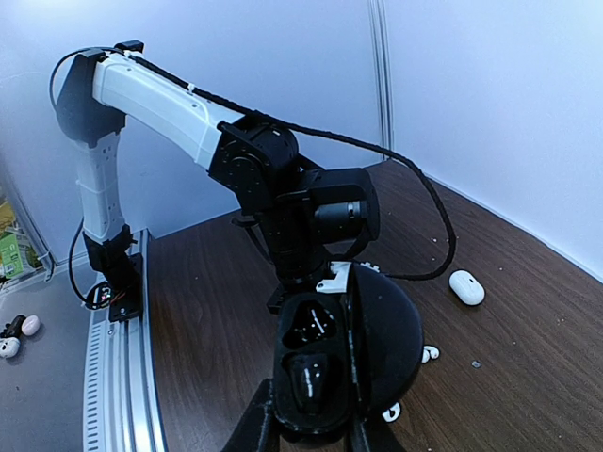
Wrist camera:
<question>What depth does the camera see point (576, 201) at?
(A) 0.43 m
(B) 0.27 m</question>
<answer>A</answer>
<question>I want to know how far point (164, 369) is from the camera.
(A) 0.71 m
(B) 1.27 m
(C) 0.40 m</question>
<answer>C</answer>
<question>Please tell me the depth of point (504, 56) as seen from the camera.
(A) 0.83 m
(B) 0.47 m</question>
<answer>B</answer>
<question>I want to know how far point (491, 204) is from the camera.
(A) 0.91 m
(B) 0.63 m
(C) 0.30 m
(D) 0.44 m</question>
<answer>B</answer>
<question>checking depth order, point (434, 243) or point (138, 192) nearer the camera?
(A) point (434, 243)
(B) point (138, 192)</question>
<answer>A</answer>
